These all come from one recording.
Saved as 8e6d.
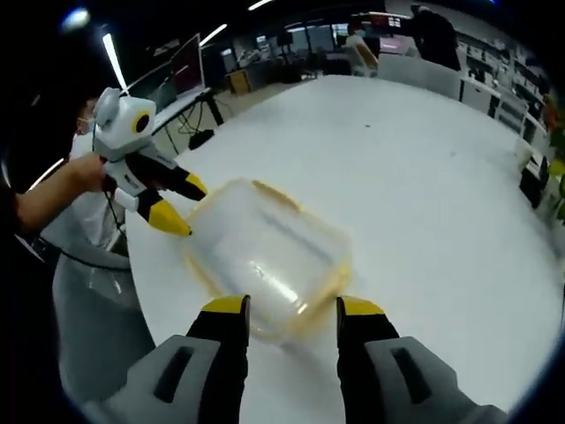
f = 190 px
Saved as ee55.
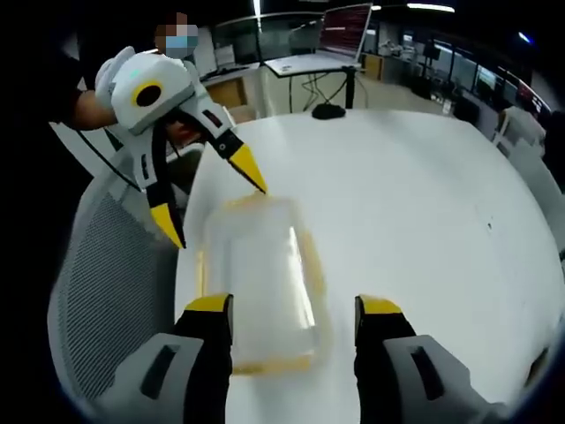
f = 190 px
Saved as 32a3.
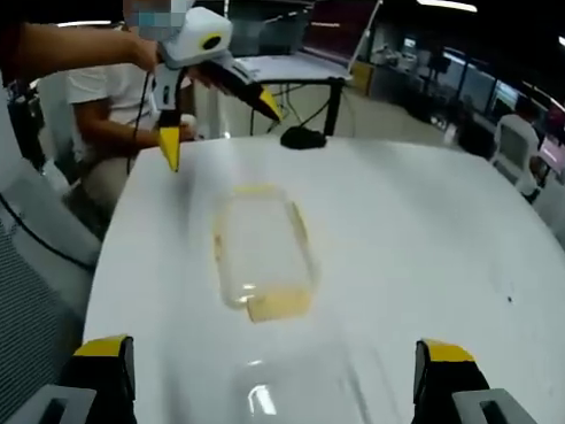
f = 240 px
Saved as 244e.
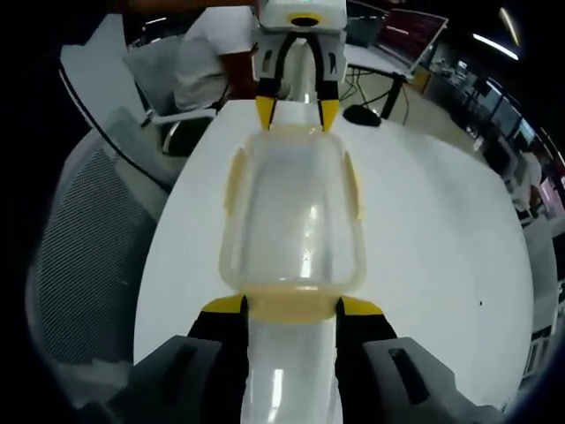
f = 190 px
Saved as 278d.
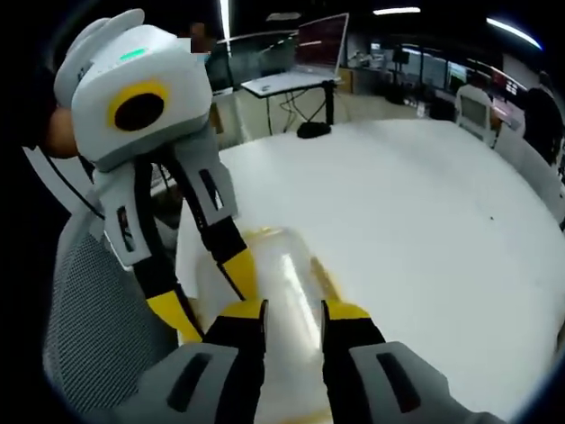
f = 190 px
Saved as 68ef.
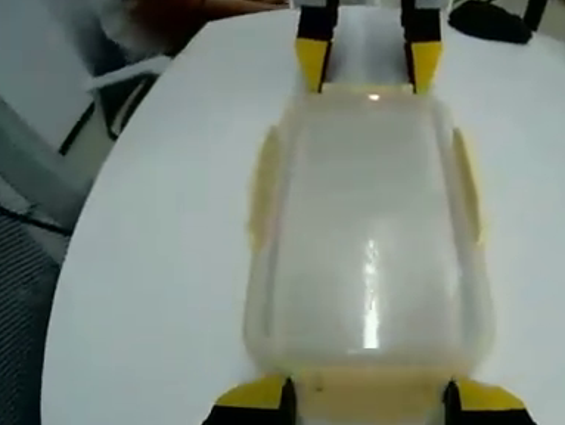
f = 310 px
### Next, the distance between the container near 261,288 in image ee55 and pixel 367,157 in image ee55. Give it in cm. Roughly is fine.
~31 cm

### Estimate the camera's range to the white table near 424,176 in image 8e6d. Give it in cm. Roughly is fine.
~25 cm

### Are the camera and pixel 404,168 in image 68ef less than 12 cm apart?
No

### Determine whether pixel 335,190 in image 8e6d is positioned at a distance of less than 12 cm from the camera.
No

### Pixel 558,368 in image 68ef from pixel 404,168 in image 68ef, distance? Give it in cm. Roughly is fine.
~13 cm

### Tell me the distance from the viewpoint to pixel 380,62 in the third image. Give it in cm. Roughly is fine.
~406 cm

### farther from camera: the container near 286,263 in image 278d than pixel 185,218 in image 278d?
No

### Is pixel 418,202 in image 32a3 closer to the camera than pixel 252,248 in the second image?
No

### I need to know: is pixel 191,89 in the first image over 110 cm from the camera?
No

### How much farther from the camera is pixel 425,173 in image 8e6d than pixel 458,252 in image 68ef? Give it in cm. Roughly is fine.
12 cm

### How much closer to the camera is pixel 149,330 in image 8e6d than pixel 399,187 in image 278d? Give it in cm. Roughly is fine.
12 cm

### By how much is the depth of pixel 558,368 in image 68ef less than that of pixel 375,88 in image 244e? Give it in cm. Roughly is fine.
194 cm

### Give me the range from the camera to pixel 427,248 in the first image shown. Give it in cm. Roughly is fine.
~18 cm

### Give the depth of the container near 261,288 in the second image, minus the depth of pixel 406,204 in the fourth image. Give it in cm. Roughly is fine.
-6 cm

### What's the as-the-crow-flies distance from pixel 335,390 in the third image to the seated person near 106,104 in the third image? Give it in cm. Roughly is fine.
~82 cm

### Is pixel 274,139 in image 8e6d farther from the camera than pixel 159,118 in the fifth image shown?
Yes

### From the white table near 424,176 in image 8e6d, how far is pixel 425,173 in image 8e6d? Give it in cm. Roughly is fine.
~1 cm

